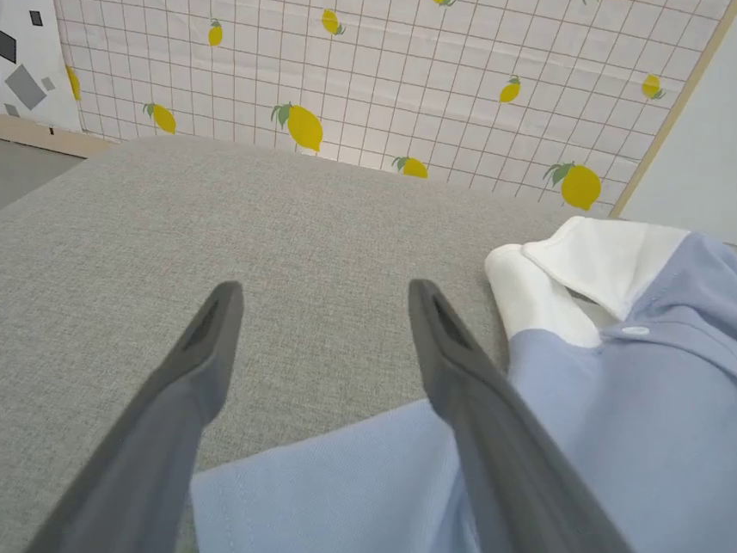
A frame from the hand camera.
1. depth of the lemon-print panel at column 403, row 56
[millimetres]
787
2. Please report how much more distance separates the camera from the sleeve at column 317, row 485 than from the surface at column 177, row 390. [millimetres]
94
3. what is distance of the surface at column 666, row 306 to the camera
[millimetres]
245
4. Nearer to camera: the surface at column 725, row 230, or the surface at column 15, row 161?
surface at column 15, row 161
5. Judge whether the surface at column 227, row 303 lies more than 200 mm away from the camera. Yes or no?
no
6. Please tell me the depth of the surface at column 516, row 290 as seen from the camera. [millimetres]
254
